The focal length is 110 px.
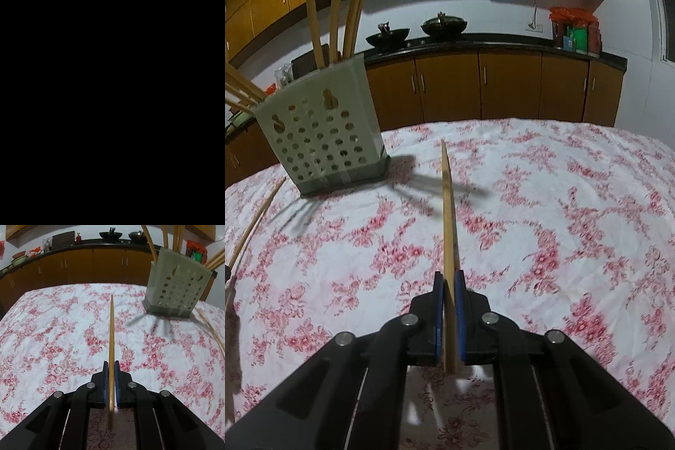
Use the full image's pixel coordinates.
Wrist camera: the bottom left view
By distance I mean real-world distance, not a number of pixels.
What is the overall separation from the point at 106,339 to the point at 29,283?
178.8 centimetres

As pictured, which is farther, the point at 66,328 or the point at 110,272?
the point at 110,272

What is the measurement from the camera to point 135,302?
23.9 centimetres

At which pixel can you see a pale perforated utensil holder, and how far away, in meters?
[175, 288], 0.164 meters

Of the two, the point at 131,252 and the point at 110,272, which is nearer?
the point at 131,252

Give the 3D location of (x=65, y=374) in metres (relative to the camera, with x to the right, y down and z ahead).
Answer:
(-0.062, 0.049, 0.125)

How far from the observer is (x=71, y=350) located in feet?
0.490

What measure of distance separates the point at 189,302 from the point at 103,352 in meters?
0.214

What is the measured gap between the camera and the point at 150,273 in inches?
7.04

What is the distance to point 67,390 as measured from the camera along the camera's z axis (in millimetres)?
112

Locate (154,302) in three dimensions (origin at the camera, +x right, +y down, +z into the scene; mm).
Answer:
(84, -71, 194)

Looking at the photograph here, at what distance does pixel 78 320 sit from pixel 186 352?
207 millimetres

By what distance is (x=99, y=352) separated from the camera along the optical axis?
151mm

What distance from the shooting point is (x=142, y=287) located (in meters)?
0.302

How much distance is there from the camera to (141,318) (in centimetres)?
20.4

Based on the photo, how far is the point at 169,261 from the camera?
12.1 cm

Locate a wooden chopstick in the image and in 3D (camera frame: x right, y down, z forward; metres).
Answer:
(111, 335), at (-0.001, -0.002, 0.154)

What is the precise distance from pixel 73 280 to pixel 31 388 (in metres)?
1.423

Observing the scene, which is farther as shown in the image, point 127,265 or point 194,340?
point 127,265
